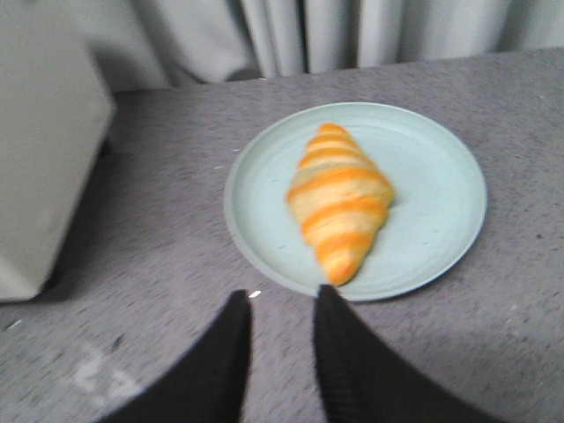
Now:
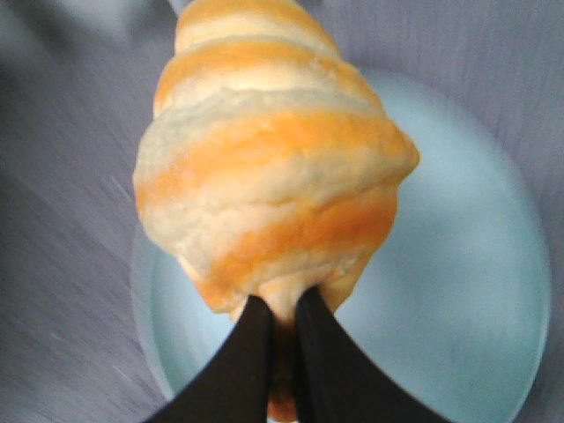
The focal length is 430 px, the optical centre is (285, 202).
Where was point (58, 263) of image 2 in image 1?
[164, 193]
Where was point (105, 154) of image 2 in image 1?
[198, 134]
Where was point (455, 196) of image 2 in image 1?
[433, 162]
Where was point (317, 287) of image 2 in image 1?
moved
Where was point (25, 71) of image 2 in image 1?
[144, 83]
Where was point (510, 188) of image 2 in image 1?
[468, 153]
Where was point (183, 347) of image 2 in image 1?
[250, 235]
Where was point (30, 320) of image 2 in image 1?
[144, 223]
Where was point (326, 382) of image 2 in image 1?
on the gripper
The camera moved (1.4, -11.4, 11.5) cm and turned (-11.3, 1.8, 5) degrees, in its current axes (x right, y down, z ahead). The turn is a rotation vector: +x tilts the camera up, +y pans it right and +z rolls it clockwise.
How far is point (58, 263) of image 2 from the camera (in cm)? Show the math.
In image 1: (164, 193)
Lens distortion: small
With the camera's turn undone = (164, 193) rotated by (11.3, -1.8, -5) degrees = (142, 118)
Parallax in y = 118 - 263 = -145 px
Pixels from centre = 118 - 202 = -84 px
Depth = (focal length · move down - pixels from centre · move ahead) / parallax = (430 · (-11.4) - (-84) · 11.5) / (-145) = (-4902 - (-966)) / (-145) = -3936 / (-145) = 27.1 cm
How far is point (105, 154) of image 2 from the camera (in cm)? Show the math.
In image 1: (198, 134)
Lens distortion: small
With the camera's turn undone = (198, 134) rotated by (11.3, -1.8, -5) degrees = (169, 51)
Parallax in y = 51 - 154 = -103 px
Pixels from centre = 51 - 202 = -151 px
Depth = (focal length · move down - pixels from centre · move ahead) / parallax = (430 · (-11.4) - (-151) · 11.5) / (-103) = (-4902 - (-1736.5)) / (-103) = -3165.5 / (-103) = 30.7 cm
